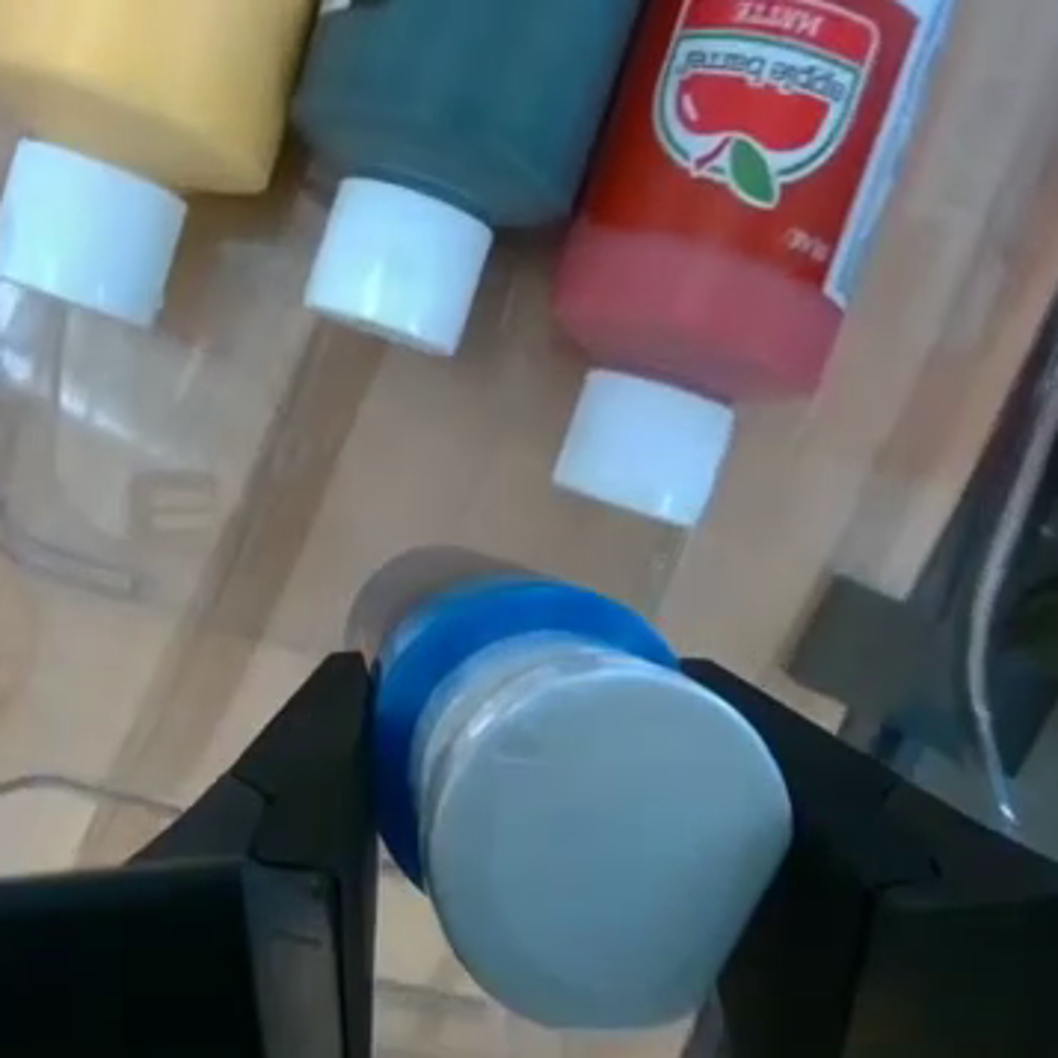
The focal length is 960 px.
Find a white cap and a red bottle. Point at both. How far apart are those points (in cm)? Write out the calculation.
White cap: pixel (404, 247), depth ≈ 15.2 cm
Red bottle: pixel (760, 122), depth ≈ 14.4 cm
Difference across the image ≈ 5.7 cm
Depth difference = 15.2 - 14.4 = 0.8 cm
Total distance = sqrt(difference across the image^2 + depth difference^2) = sqrt(5.7^2 + 0.8^2) = 5.8 cm
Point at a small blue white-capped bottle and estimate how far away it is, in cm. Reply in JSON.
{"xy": [582, 798], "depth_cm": 6.9}
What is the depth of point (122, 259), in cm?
15.0
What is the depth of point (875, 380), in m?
0.21
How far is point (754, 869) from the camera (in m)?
0.07
